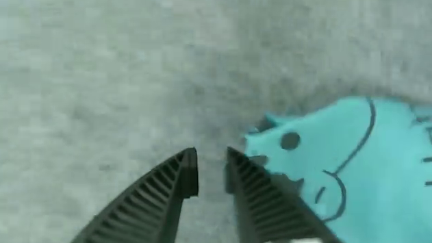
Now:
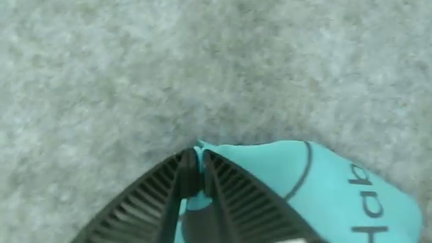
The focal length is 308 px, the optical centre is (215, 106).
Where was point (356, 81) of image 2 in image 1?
[392, 27]
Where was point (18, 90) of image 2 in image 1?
[144, 102]
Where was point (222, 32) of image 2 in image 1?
[267, 22]
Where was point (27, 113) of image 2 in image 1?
[153, 115]
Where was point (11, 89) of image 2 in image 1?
[140, 102]
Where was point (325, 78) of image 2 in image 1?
[363, 33]
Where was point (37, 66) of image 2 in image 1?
[151, 83]
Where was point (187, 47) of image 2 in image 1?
[244, 41]
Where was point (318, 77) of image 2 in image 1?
[356, 34]
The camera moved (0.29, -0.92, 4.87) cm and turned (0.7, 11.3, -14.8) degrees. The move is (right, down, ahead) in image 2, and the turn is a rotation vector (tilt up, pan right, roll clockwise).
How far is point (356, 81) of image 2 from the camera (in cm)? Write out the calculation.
Match in image 1: (392, 27)
Lens distortion: small
With the camera's turn undone = (392, 27) rotated by (-0.7, -11.3, 14.8) degrees = (331, 74)
Parallax in x = 331 - 356 = -25 px
Pixels from centre = 331 - 215 = 116 px
Depth = (focal length × move right - pixels from centre × move ahead) / parallax = (308 × 0.29 - 116 × 4.87) / (-25) = (89.32 - 564.92) / (-25) = -475.6 / (-25) = 19.0 cm
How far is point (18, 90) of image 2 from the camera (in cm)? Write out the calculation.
Match in image 1: (144, 102)
Lens distortion: small
With the camera's turn undone = (144, 102) rotated by (-0.7, -11.3, 14.8) degrees = (80, 78)
Parallax in x = 80 - 18 = 62 px
Pixels from centre = 80 - 215 = -135 px
Depth = (focal length × move right - pixels from centre × move ahead) / parallax = (308 × 0.29 - (-135) × 4.87) / 62 = (89.32 - (-657.45)) / 62 = 746.77 / 62 = 12.0 cm
